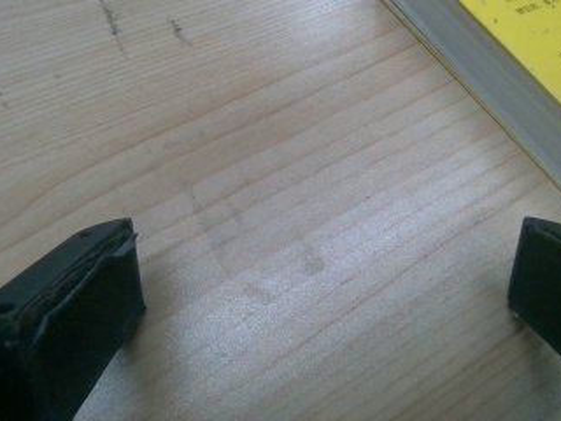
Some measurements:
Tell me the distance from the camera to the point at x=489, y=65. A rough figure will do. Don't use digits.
twelve centimetres
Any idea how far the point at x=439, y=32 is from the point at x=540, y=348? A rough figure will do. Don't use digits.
eleven centimetres
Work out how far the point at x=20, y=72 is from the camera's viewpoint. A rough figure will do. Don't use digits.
thirteen centimetres
